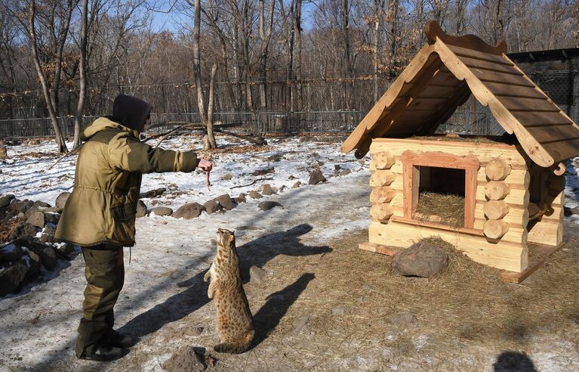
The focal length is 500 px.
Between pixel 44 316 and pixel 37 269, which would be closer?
pixel 44 316

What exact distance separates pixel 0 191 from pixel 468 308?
364 inches

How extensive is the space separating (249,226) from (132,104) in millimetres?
3931

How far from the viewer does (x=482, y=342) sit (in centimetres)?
389

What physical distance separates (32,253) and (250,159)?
8.55m

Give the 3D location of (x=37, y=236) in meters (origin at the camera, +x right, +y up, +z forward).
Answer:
(-3.37, -0.67, 6.71)

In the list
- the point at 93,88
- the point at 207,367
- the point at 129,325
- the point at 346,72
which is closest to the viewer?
the point at 207,367

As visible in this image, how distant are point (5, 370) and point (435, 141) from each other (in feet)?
14.7

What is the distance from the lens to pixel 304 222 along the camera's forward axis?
7711 millimetres

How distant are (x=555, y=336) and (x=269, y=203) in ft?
17.5

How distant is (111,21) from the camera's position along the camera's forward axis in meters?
35.8

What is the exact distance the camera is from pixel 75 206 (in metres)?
3.73

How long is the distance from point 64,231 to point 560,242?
5630mm

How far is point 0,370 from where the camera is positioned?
367 cm

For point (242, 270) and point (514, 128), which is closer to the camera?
point (514, 128)

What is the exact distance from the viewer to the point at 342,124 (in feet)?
71.5

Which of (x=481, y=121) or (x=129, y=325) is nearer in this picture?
(x=129, y=325)

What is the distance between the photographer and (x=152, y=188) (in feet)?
32.2

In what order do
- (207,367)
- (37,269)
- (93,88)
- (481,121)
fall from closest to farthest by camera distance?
(207,367) → (37,269) → (481,121) → (93,88)

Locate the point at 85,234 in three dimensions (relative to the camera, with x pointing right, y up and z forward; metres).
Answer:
(-1.49, -0.35, 3.66)

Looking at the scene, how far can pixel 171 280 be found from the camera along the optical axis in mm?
5469

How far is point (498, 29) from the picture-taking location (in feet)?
89.2

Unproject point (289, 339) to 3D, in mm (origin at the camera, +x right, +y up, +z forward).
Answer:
(0, -1243, 4078)
